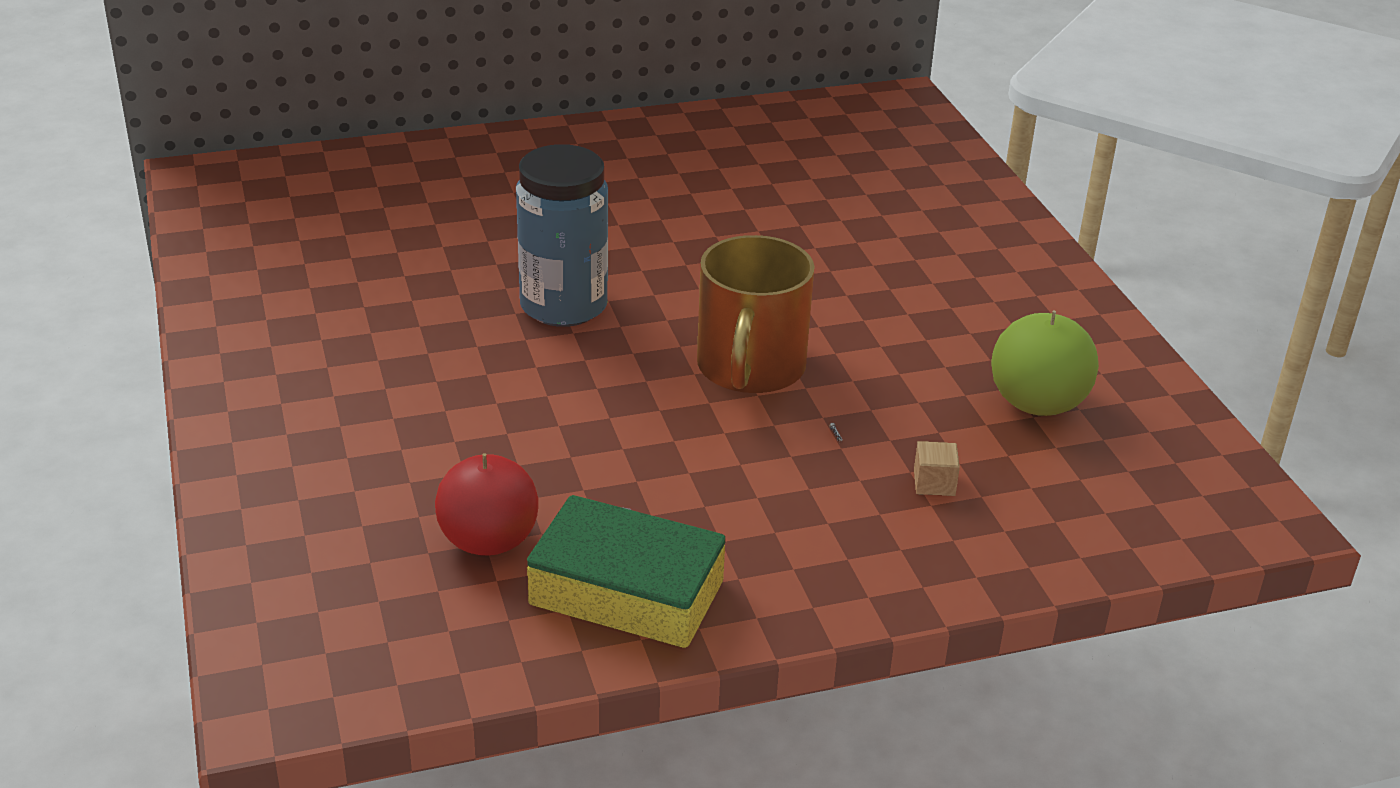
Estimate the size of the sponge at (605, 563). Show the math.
True size ≈ 11.0 cm
Endpoints: (536, 544), (715, 594)
Size in the image = √((715 − 536)² + (594 − 544)²) = 186 px
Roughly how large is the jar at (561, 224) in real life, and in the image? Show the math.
True size ≈ 13.2 cm
Endpoints: (561, 144), (561, 326)
Size in the image = 326 − 144 = 182 px
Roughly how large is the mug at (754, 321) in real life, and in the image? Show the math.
True size ≈ 11.4 cm
Endpoints: (752, 392), (758, 235)
Size in the image = √((758 − 752)² + (392 − 235)²) = 157 px
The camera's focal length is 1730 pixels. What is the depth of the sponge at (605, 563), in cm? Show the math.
Distance from the camera = focal length × true size ÷ size in the image = 1730 × 11.0 ÷ 186 = 102.3 cm
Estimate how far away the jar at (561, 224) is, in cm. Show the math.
Distance from the camera = focal length × true size ÷ size in the image = 1730 × 13.2 ÷ 182 = 125.5 cm
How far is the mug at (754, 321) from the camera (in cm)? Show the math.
Distance from the camera = focal length × true size ÷ size in the image = 1730 × 11.4 ÷ 157 = 125.6 cm
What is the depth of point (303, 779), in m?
0.945
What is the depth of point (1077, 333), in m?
1.182
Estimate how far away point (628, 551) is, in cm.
102.6
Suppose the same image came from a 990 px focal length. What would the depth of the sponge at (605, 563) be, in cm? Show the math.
Distance from the camera = focal length × true size ÷ size in the image = 990 × 11.0 ÷ 186 = 58.5 cm
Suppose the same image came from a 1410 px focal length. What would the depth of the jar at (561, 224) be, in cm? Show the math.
Distance from the camera = focal length × true size ÷ size in the image = 1410 × 13.2 ÷ 182 = 102.3 cm
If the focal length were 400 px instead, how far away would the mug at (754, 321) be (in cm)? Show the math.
Distance from the camera = focal length × true size ÷ size in the image = 400 × 11.4 ÷ 157 = 29.0 cm
